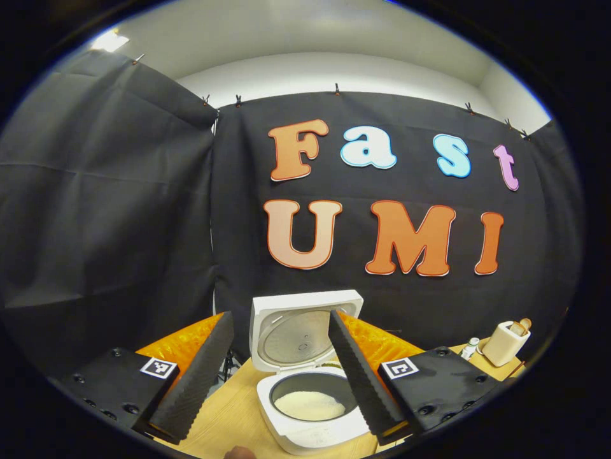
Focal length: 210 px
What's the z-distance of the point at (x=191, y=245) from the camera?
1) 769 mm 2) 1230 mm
1) 769 mm
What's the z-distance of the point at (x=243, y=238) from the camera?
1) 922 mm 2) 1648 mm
1) 922 mm
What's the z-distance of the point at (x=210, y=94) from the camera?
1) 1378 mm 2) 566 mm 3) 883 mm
3) 883 mm
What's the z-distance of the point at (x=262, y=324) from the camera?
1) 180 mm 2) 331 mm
2) 331 mm
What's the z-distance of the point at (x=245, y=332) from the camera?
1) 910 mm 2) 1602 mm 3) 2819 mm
1) 910 mm
